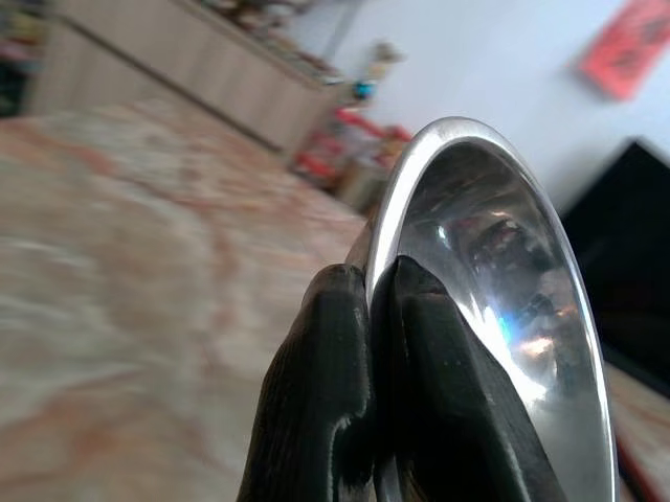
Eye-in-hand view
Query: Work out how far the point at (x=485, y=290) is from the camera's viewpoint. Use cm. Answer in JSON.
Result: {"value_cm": 19.9}
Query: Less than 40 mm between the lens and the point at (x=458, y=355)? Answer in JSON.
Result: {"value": false}
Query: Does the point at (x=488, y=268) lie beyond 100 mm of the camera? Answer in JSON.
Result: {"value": true}
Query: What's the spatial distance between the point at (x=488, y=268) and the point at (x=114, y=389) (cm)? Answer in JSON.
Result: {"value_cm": 25.4}
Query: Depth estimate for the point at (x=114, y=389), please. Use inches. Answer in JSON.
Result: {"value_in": 11.4}
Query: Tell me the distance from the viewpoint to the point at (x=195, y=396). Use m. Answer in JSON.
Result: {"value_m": 0.318}
